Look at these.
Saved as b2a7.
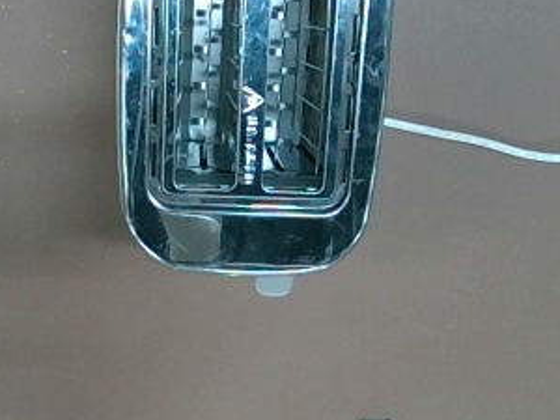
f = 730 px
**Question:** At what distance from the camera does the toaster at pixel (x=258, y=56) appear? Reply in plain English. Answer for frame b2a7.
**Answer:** Looking through the camera, the toaster at pixel (x=258, y=56) is about 40.9 cm away.

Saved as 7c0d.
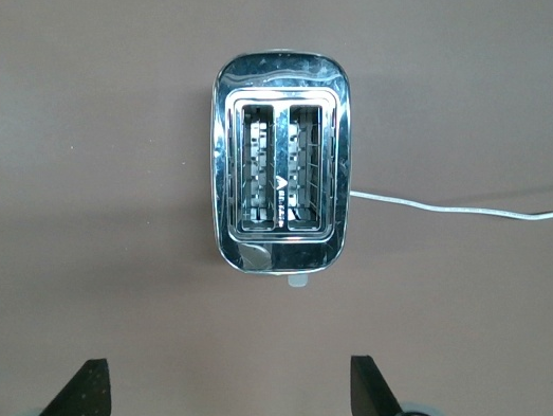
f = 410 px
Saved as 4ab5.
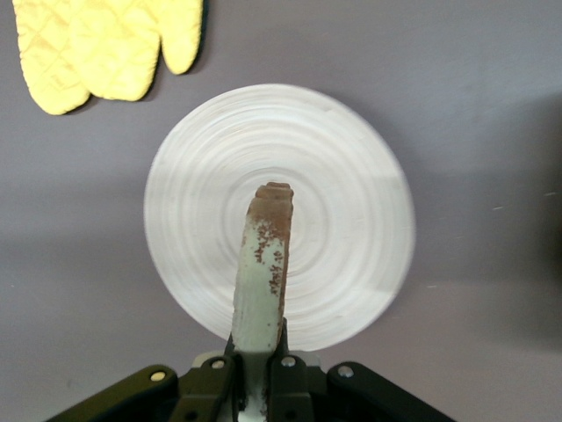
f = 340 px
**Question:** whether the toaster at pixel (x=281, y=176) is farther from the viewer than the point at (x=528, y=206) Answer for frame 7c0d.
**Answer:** no

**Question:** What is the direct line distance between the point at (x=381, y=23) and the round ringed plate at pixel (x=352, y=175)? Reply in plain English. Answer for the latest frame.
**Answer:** The direct distance between the point at (x=381, y=23) and the round ringed plate at pixel (x=352, y=175) works out to 15.7 cm.

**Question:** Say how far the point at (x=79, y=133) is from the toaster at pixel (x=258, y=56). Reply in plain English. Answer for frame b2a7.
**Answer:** The Euclidean distance from the point at (x=79, y=133) to the toaster at pixel (x=258, y=56) measures 23.1 cm.

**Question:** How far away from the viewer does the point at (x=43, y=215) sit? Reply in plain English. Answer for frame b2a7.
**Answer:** The distance between the lens and the point at (x=43, y=215) is 59.5 cm.

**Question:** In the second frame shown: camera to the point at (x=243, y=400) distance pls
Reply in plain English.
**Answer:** The depth at the point at (x=243, y=400) is 69.0 cm.

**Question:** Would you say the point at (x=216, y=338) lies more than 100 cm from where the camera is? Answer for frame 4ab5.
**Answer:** no

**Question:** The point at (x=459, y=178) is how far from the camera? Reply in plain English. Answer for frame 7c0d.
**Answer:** The depth of the point at (x=459, y=178) is 64.8 cm.

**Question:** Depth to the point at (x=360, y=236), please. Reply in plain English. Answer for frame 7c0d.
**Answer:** Looking through the camera, the point at (x=360, y=236) is about 65.5 cm away.

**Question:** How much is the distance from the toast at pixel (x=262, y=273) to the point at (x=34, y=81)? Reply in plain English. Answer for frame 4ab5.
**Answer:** The distance separating the toast at pixel (x=262, y=273) and the point at (x=34, y=81) is roughly 48.1 cm.

